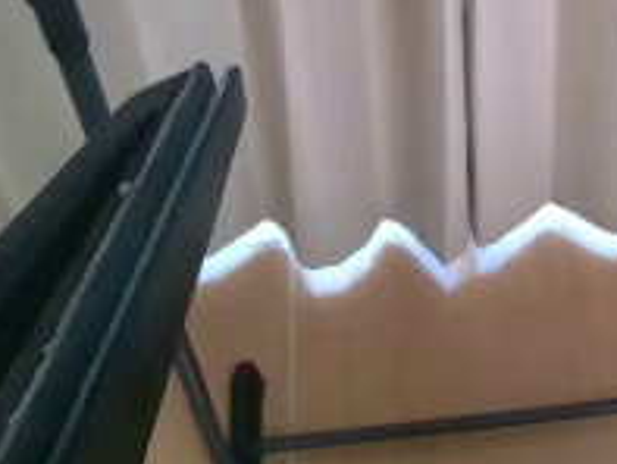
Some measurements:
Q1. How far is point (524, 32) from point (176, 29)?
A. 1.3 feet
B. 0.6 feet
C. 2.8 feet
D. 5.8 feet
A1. A

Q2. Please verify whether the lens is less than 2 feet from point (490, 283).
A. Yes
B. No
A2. B

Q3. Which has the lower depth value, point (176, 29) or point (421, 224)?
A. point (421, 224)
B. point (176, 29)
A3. B

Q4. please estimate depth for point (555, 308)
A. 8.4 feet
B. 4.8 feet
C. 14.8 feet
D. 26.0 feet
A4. B

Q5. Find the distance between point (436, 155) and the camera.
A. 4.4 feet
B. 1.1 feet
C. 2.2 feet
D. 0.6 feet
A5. A

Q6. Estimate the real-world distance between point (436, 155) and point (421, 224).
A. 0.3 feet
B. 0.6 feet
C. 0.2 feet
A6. B

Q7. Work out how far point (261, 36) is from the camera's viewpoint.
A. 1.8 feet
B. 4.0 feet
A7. B

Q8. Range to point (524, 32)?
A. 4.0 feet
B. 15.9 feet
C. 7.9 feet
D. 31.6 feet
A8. A

